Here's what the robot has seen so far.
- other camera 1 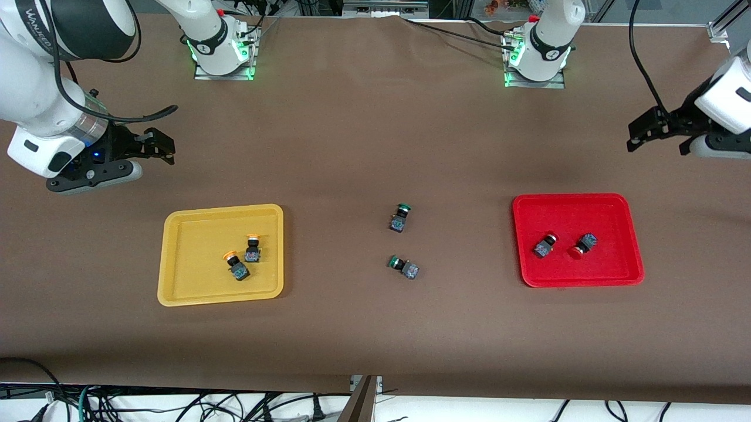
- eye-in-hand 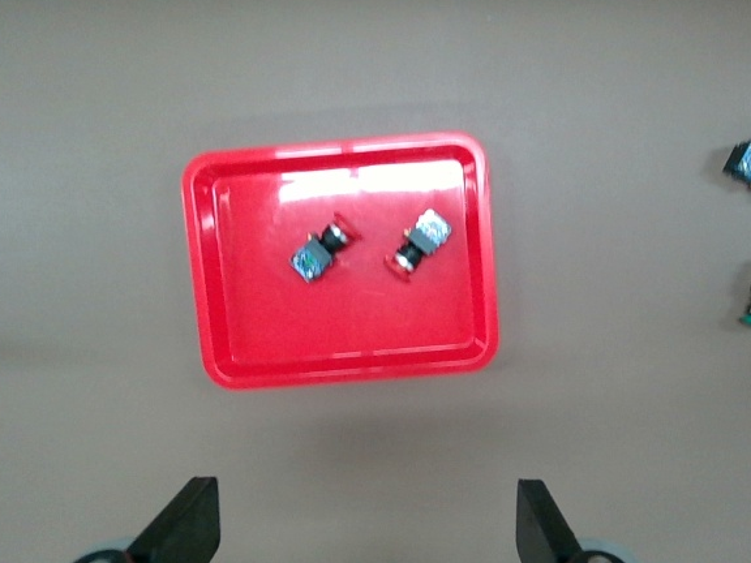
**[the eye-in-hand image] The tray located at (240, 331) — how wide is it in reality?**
Approx. 33.1 cm

